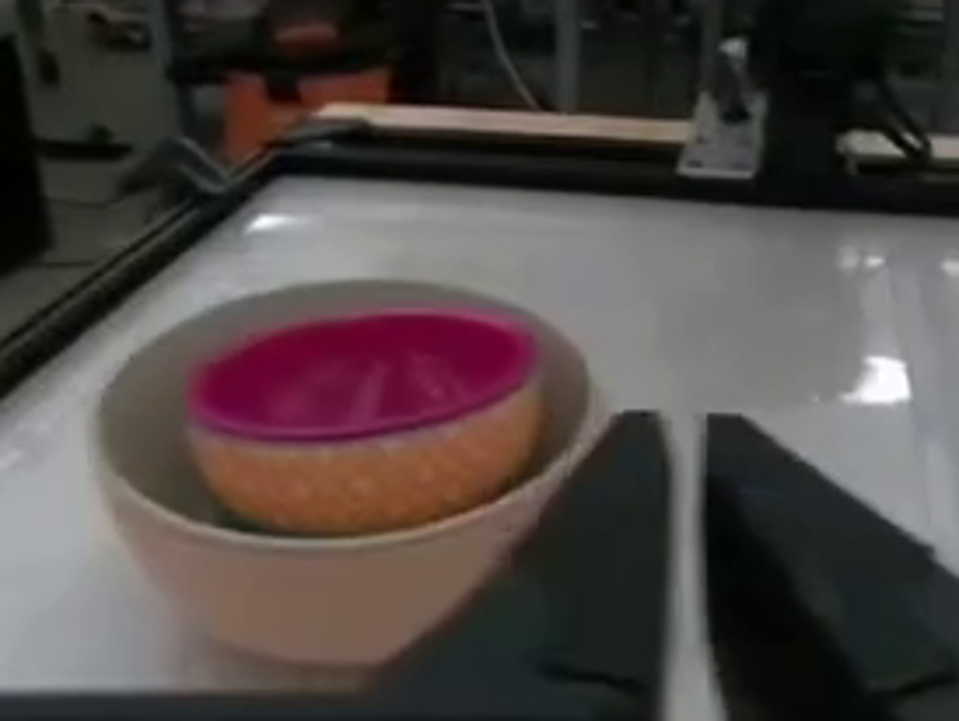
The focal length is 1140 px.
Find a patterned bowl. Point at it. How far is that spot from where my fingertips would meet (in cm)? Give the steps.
Where the fingertips would meet: at (708, 476), depth ≈ 11.0 cm
Patterned bowl: at (365, 418), depth ≈ 37.9 cm
Ahead = object depth − fingertip depth = 37.9 − 11.0 = 26.9 cm
Right of the fingertips ≈ -9.0 cm
Down from the fingertips ≈ 2.8 cm
Total distance = √(ahead² + right² + down²) = √(26.9² + (-9.0)² + 2.8²) = 28.5 cm
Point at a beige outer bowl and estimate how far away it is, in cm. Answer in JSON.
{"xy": [309, 600], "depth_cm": 33.4}
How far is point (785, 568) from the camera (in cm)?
7.5
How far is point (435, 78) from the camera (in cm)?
300.8
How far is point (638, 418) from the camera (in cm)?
10.8
